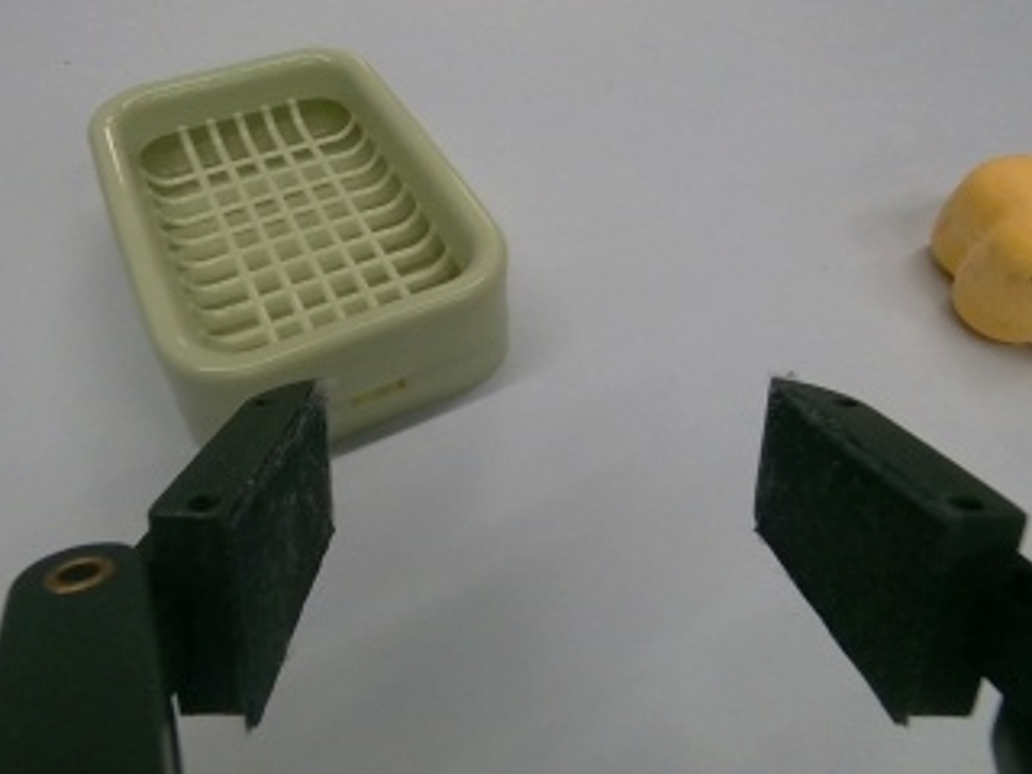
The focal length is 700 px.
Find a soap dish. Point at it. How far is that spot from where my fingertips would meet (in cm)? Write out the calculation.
Where the fingertips would meet: pixel (530, 433), depth ~ 11.4 cm
Soap dish: pixel (301, 243), depth ~ 18.9 cm
Ahead = object depth - fingertip depth = 18.9 - 11.4 = 7.5 cm
Right of the fingertips ~ -5.5 cm
Down from the fingertips ~ -4.6 cm
Straight-line distance = sqrt(ahead**2 + right**2 + down**2) = sqrt(7.5**2 + (-5.5)**2 + (-4.6)**2) = 10.4 cm
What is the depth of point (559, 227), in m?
0.221
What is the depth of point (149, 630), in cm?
5.9
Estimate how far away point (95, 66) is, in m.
0.274
